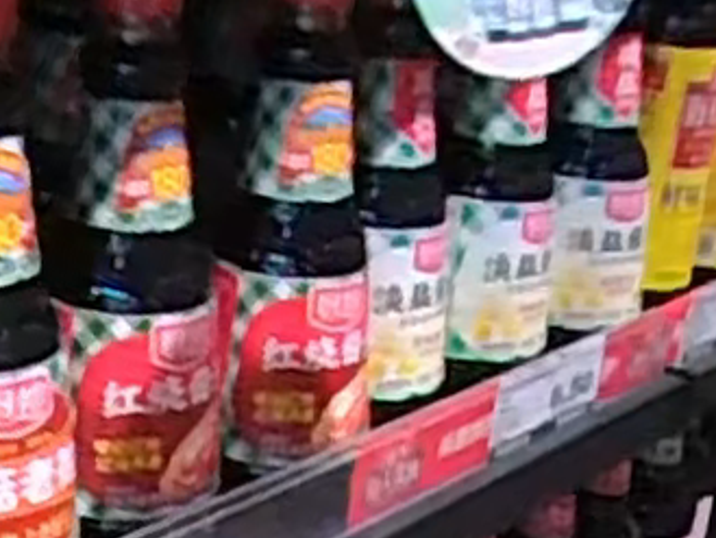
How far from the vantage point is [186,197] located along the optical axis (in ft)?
1.589

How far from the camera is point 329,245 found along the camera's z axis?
21.36 inches

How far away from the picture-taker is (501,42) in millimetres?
391

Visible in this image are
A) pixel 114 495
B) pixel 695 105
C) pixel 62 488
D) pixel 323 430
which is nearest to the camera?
pixel 62 488

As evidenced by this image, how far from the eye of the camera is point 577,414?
679 mm

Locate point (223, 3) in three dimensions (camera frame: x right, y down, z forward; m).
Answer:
(-0.061, -0.120, 0.659)

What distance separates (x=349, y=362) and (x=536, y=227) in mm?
143

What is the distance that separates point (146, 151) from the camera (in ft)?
1.548

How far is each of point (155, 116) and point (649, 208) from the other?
1.062 feet

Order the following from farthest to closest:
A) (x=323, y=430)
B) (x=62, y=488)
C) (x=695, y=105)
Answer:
(x=695, y=105), (x=323, y=430), (x=62, y=488)

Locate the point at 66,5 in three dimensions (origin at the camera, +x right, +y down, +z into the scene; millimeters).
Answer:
(-115, -104, 569)

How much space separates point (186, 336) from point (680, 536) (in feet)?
1.608

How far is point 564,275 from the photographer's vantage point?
0.696 metres

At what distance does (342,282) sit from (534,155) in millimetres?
174

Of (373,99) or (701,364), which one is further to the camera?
(701,364)

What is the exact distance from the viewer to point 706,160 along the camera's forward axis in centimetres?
76.1

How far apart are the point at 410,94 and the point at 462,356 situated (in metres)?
0.139

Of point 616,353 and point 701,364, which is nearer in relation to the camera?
point 616,353

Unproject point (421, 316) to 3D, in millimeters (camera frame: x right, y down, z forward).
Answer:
(26, 20, 610)

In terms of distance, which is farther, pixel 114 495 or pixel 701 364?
pixel 701 364

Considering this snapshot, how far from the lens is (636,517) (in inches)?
33.71

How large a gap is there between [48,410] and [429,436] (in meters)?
0.202

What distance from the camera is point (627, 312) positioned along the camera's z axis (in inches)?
28.61
